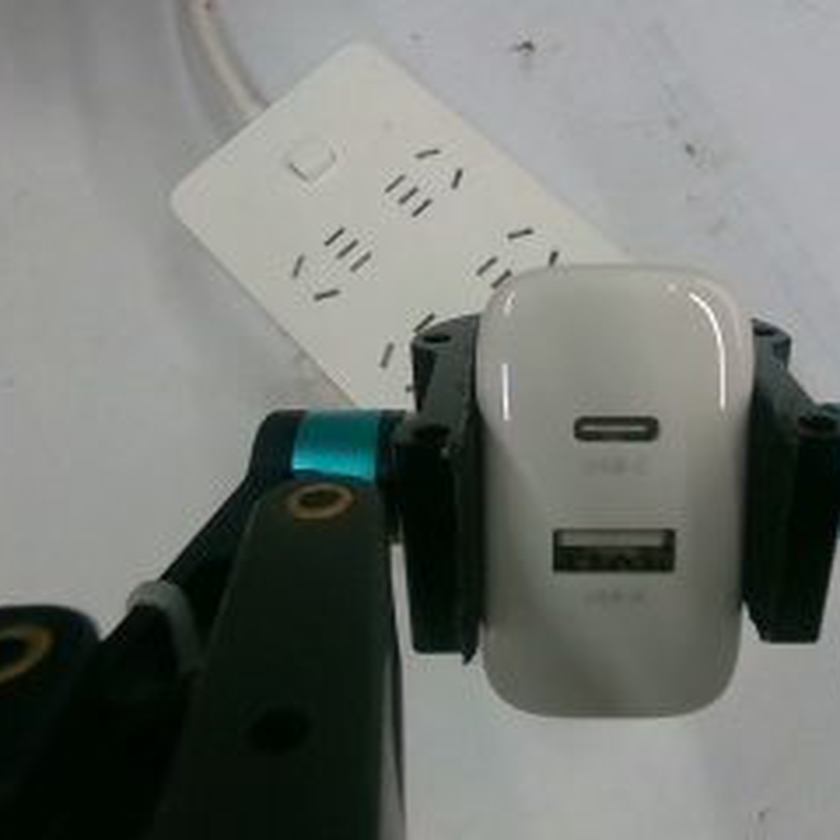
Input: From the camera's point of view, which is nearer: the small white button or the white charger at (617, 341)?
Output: the white charger
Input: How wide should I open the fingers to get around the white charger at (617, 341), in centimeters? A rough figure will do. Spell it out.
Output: three centimetres
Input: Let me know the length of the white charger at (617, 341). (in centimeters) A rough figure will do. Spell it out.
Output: six centimetres
